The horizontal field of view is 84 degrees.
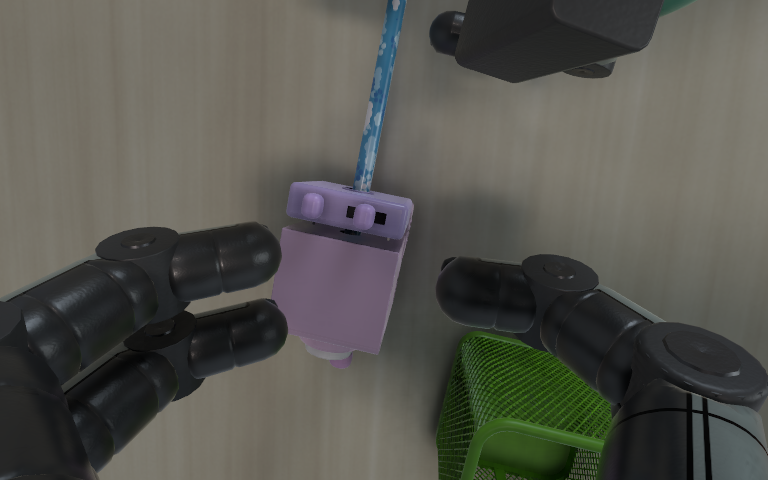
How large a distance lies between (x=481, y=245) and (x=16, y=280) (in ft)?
0.931

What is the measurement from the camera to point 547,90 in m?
0.217

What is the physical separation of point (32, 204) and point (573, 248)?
314 mm

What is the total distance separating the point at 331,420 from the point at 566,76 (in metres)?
0.232

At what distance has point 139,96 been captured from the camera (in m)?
0.239

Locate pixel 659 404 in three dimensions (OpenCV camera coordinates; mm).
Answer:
(43, 26, 67)

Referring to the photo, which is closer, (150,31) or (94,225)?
(150,31)

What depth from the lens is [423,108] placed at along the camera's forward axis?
22.5 centimetres

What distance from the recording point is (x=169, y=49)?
0.234 m

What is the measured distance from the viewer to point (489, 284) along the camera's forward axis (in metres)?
0.104

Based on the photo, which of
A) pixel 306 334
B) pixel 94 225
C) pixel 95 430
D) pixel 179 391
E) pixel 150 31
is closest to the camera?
pixel 95 430

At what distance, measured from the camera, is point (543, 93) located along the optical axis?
218 millimetres

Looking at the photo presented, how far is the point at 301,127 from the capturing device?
9.16 inches

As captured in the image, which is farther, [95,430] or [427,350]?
[427,350]

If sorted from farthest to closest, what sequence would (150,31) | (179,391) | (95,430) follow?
(150,31) > (179,391) > (95,430)

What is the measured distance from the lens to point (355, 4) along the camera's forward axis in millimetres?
220

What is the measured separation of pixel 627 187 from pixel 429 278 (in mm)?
113

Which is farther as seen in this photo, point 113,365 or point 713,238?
point 713,238

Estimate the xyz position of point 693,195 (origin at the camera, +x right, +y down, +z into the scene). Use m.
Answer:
(0.158, -0.023, 0.218)

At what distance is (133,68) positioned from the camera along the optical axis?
0.778 ft

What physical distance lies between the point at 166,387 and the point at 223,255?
0.104 feet

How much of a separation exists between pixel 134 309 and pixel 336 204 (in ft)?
0.286

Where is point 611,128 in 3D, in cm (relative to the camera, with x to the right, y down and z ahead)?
(11.6, -5.7, 21.7)
